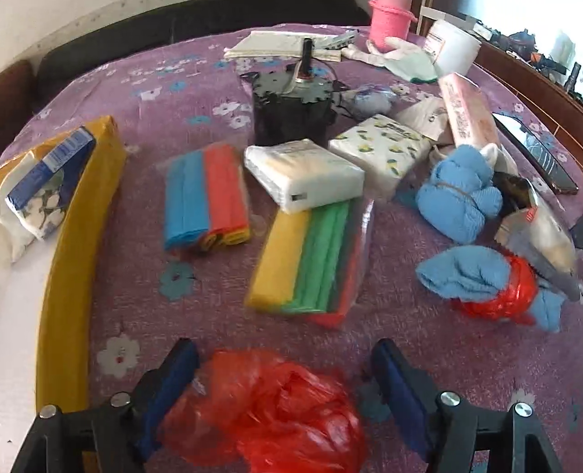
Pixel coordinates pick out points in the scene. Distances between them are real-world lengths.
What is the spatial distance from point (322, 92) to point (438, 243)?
0.124m

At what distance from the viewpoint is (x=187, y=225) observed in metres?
0.134

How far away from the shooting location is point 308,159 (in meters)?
0.150

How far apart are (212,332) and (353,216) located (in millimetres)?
93

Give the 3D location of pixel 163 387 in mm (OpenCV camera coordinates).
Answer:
(-42, 48, 74)

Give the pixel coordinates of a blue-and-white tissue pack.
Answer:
(49,185)

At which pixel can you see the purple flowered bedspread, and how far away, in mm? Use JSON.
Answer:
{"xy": [206, 77], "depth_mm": 316}

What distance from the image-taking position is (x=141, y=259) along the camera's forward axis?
0.145 meters

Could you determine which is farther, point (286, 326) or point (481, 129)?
point (481, 129)

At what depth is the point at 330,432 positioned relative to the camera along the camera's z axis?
0.079 m

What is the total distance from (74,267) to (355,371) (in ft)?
0.492

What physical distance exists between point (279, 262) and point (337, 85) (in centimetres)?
14.1

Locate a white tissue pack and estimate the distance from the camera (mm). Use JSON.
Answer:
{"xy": [300, 173], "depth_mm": 137}

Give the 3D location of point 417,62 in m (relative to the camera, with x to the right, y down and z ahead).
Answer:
(0.188, -0.268, 0.328)

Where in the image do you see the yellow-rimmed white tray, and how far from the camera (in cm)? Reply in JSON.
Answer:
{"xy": [65, 244], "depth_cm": 10.8}

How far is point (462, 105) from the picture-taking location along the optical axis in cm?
18.0

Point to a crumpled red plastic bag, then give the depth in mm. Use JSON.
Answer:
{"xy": [274, 420], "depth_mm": 83}

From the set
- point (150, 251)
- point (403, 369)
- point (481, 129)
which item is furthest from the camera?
point (481, 129)

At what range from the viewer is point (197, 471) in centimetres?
8.0

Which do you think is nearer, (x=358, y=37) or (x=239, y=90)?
(x=239, y=90)

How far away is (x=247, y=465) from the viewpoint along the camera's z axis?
0.274 feet

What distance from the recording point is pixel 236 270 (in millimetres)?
142
